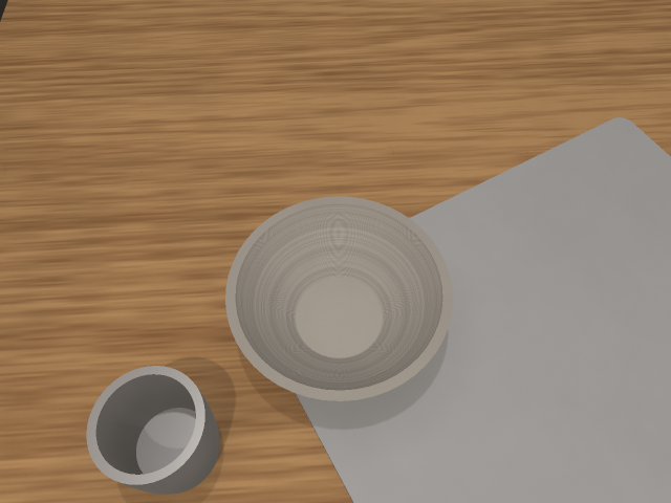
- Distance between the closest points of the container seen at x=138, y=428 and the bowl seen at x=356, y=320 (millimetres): 25 mm
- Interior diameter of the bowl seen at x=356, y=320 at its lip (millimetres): 103 mm
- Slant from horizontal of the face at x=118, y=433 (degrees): 87 degrees
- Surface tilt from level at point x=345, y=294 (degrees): 0 degrees
